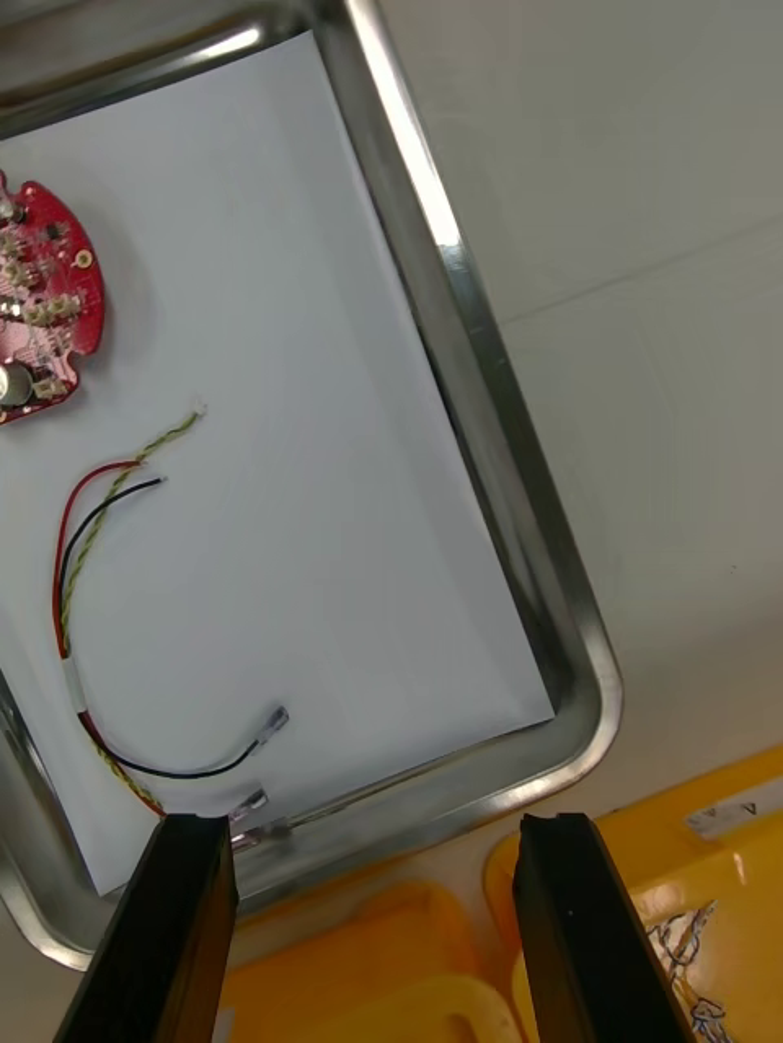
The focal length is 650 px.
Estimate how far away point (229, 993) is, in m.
0.272
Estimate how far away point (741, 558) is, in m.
0.291
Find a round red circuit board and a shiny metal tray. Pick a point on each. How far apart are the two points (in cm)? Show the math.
Round red circuit board: at (43, 310), depth ~ 23.5 cm
Shiny metal tray: at (490, 473), depth ~ 26.4 cm
Offset across the image ~ 17.9 cm
Depth offset = 26.4 - 23.5 = 2.9 cm
Distance = sqrt(offset across the image**2 + depth offset**2) = sqrt(17.9**2 + 2.9**2) = 18.1 cm
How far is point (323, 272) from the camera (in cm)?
26.0
